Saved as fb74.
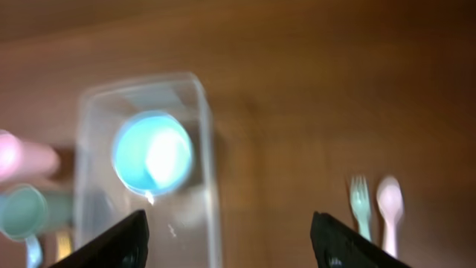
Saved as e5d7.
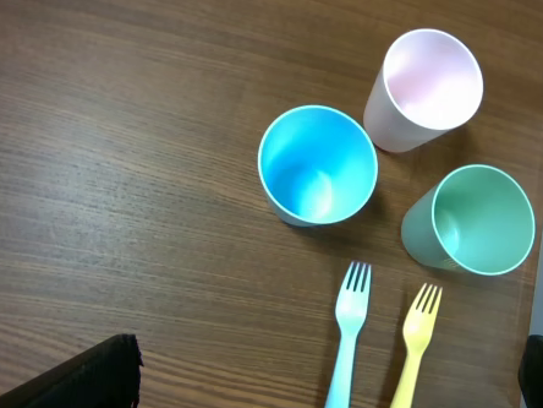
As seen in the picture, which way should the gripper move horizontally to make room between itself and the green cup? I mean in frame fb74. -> right
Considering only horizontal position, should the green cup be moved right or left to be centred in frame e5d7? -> left
